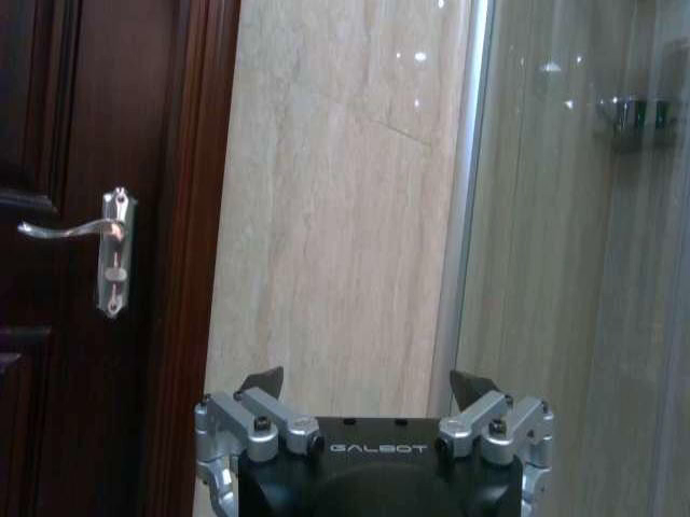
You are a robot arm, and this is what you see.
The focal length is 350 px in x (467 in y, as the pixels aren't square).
Looking at this photo, what's the depth of the point at (x=432, y=91)?
0.738 metres
Check whether the distance from the camera to the point at (x=225, y=109) exceeds 0.21 metres.
Yep
How far from the camera would you say the point at (x=11, y=116) is?
0.460 metres
Find out if the point at (x=608, y=156) is farther than 0.3 metres from the camera
Yep
